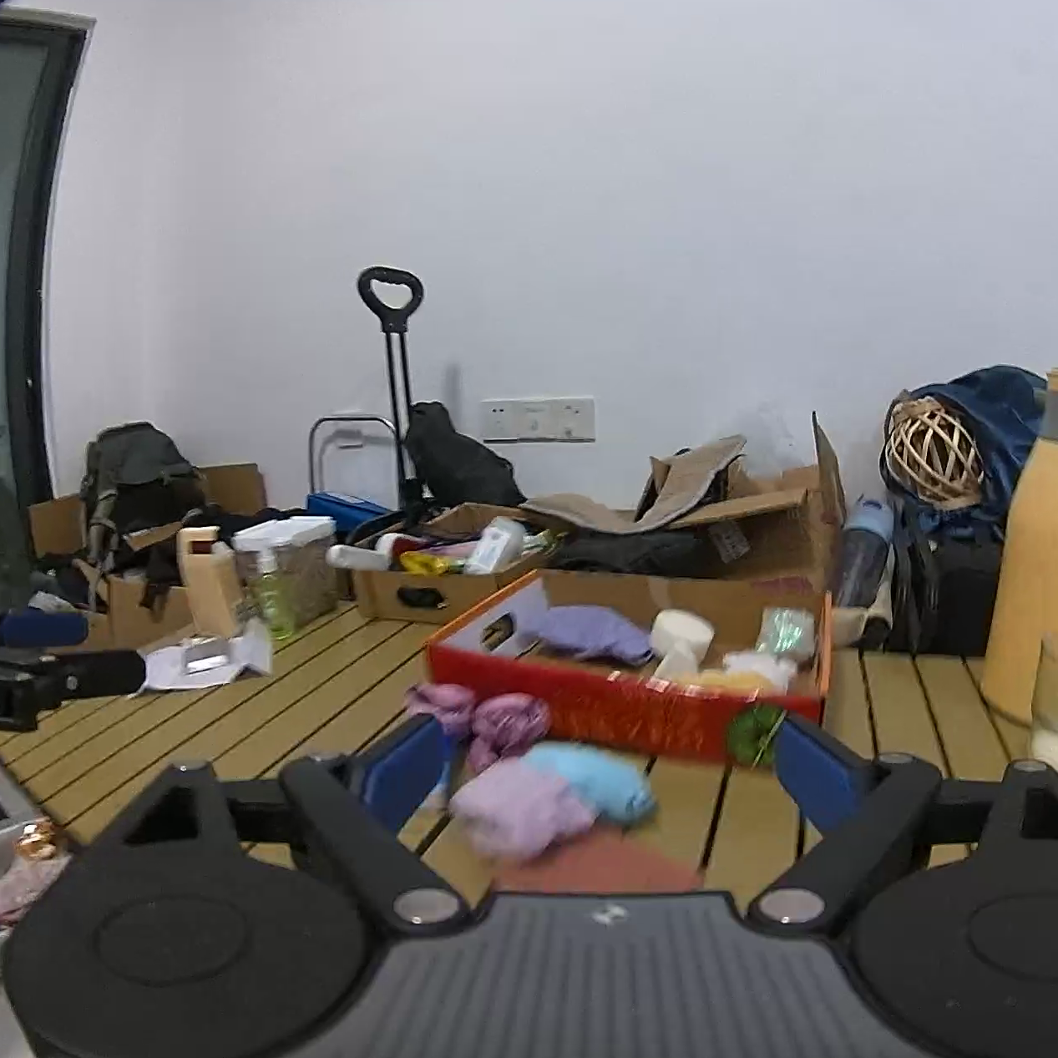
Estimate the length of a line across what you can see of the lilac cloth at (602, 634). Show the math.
Physical size ≈ 11.6 cm
Edges: (535, 627), (649, 639)
Size in pixels = √((649 − 535)² + (639 − 627)²) = 115 px
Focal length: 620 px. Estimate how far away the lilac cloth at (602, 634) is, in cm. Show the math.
Depth = focal length × physical size ÷ size in pixels = 620 × 11.6 ÷ 115 = 62.5 cm
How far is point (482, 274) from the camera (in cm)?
118.6
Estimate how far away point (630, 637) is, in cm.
61.6
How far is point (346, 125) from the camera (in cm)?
113.2
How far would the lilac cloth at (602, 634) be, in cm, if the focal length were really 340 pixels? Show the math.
Depth = focal length × physical size ÷ size in pixels = 340 × 11.6 ÷ 115 = 34.3 cm
